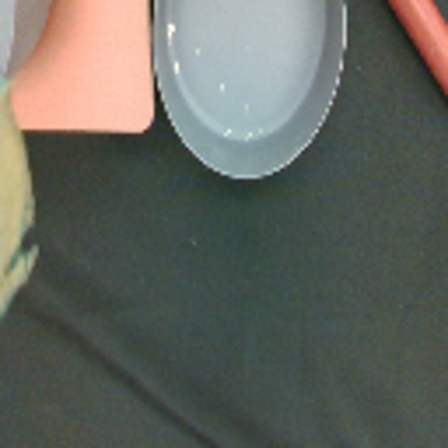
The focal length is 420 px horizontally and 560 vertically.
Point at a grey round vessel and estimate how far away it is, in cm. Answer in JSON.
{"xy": [246, 78], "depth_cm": 31.4}
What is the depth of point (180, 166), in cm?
32.8
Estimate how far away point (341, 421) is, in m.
0.405
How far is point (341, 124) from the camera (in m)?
0.315
